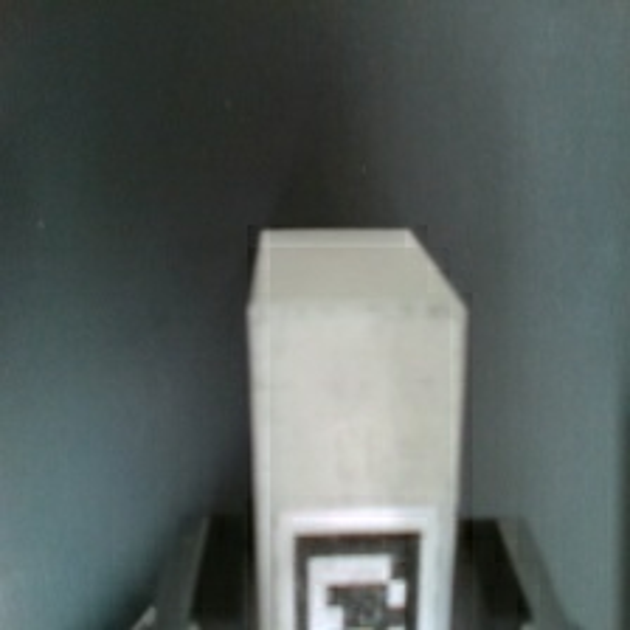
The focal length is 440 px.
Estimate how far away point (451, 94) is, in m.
0.09
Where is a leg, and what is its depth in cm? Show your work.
Pixel: (352, 367)
Edge pixels: (251, 430), (459, 430)
Size in the image = 459 - 251 = 208 px
Physical size ~ 3.1 cm
Distance = focal length * physical size / size in the image = 440 * 3.1 / 208 = 6.6 cm
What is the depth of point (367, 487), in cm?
6.6
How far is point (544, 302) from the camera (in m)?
0.10
